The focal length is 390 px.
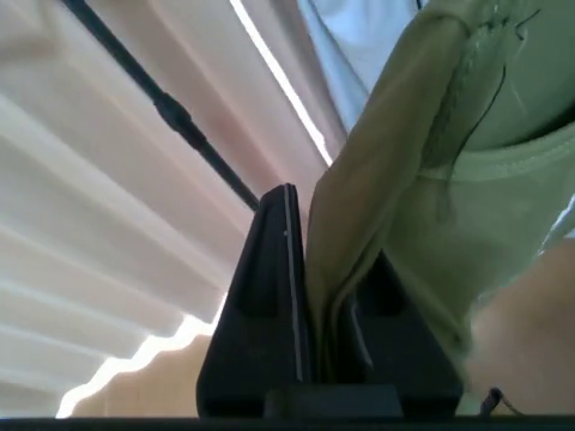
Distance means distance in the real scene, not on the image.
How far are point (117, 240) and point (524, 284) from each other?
1038 mm

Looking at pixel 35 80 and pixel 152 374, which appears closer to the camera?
pixel 35 80

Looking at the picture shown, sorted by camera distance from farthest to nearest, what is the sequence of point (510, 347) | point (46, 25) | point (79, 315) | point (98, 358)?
1. point (98, 358)
2. point (79, 315)
3. point (510, 347)
4. point (46, 25)

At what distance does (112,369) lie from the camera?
145.2cm

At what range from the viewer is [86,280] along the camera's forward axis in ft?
3.415

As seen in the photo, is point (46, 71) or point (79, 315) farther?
point (79, 315)

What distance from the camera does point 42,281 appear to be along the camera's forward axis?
0.991 metres

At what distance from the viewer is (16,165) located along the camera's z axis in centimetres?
76.8

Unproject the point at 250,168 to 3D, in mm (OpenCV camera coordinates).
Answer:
(-90, -116, 969)

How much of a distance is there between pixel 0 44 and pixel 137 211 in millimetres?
416

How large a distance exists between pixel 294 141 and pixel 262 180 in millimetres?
144

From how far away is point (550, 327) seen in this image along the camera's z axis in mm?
944

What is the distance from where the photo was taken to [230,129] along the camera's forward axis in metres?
0.882

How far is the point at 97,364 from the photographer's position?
1390mm

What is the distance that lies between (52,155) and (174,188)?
0.870 ft

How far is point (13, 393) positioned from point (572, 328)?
1.682m

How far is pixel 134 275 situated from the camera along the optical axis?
3.585 ft

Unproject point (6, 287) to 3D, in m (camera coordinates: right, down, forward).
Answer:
(-0.702, 0.181, 0.961)

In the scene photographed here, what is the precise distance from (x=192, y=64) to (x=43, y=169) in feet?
1.238

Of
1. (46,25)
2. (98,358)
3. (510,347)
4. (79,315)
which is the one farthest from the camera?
(98,358)

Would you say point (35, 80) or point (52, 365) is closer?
point (35, 80)

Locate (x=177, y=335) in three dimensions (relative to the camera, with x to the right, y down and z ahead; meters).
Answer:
(-0.397, 0.435, 1.415)

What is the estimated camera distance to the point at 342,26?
0.665 meters
